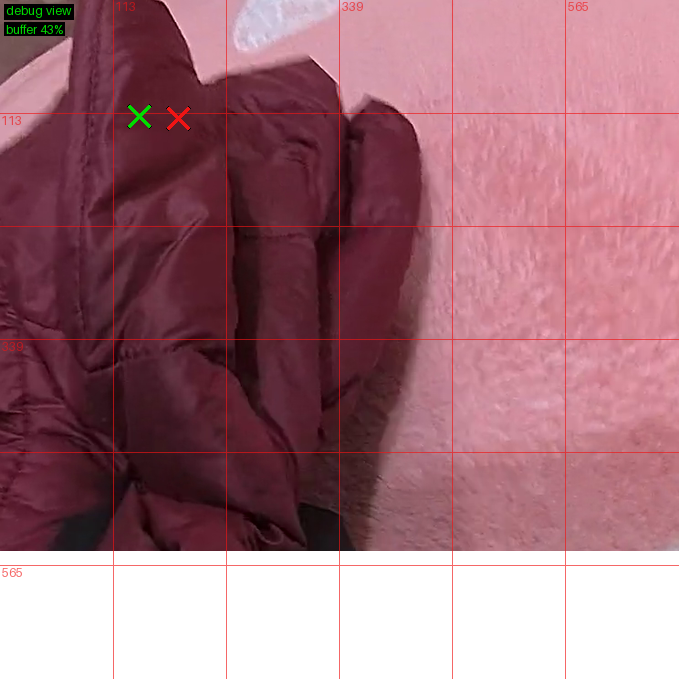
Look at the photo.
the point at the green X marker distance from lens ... 11.6 centimeters.
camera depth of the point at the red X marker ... 12.3 centimeters.
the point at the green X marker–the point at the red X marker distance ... 1.0 centimeters.
